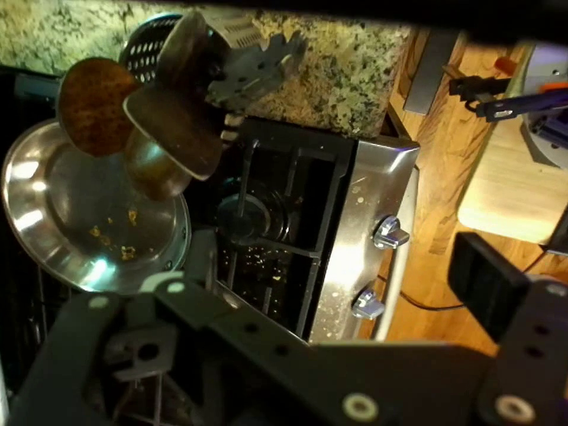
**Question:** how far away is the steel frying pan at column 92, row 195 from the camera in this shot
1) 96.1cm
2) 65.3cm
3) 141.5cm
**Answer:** 2

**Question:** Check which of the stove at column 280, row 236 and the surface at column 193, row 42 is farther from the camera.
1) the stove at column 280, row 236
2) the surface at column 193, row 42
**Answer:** 1

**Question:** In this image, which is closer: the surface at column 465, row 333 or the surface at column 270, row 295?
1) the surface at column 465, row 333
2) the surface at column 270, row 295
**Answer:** 2

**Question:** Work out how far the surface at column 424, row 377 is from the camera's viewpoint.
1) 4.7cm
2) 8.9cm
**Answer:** 2

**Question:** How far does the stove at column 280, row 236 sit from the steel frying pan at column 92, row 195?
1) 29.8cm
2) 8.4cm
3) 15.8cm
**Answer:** 1

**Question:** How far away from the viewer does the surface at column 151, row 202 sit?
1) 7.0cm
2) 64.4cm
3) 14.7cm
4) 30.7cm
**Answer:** 2

